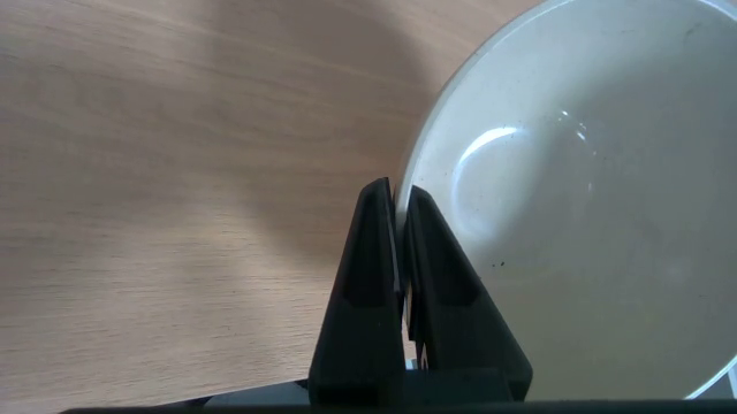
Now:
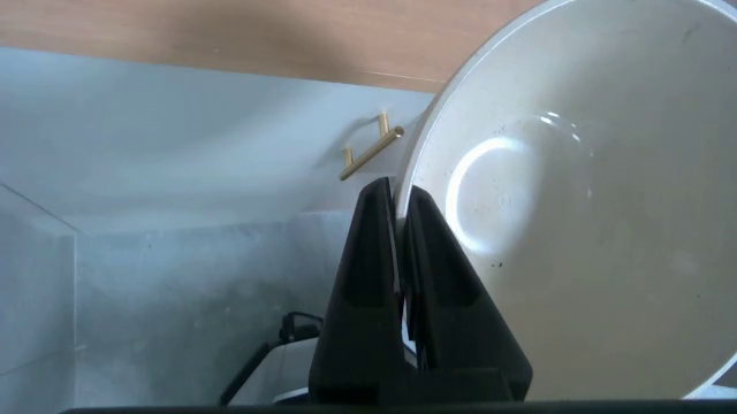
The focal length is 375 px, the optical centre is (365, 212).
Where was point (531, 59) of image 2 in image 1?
moved
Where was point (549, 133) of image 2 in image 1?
moved
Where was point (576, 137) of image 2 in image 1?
moved
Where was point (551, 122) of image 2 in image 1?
moved
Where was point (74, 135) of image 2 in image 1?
out of view
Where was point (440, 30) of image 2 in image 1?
hidden
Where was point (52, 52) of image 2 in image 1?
out of view
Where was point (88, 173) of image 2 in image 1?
out of view
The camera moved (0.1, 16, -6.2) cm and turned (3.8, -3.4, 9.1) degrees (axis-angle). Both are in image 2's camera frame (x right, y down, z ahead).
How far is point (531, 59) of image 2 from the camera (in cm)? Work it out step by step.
Same point in image 1: it moved, so can't triangulate
Depth ≈ 12.3 cm
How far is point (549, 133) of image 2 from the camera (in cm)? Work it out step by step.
Same point in image 1: it moved, so can't triangulate
Depth ≈ 14.9 cm
